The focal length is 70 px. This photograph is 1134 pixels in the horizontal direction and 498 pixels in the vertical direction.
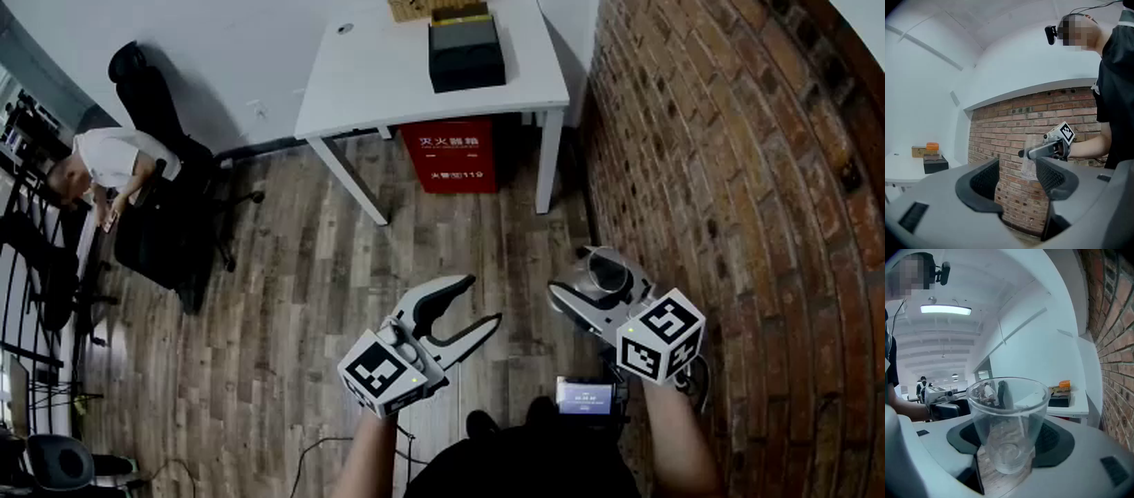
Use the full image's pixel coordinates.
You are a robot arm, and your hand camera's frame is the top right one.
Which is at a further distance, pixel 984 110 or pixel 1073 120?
pixel 984 110

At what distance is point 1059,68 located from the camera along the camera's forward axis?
13.64 inches

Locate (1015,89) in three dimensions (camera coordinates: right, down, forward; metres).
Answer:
(0.038, -0.260, 0.516)

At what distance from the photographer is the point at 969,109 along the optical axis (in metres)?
0.94

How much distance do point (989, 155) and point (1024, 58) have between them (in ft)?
3.32

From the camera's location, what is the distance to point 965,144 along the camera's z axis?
95.8cm

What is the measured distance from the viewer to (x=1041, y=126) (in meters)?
0.50

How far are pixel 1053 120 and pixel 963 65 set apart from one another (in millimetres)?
1516

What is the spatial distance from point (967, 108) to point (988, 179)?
1027mm

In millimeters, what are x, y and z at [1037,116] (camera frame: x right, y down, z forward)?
(208, -61, 528)

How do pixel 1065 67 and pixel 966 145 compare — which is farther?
pixel 966 145

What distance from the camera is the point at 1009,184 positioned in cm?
54.0

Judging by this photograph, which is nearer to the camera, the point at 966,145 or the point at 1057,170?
the point at 1057,170

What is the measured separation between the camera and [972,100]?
83.6cm

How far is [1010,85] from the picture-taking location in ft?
1.80

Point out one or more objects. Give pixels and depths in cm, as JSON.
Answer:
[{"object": "cup", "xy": [1029, 161], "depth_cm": 17.4}]

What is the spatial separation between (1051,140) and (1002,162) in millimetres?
541

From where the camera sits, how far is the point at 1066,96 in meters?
0.42
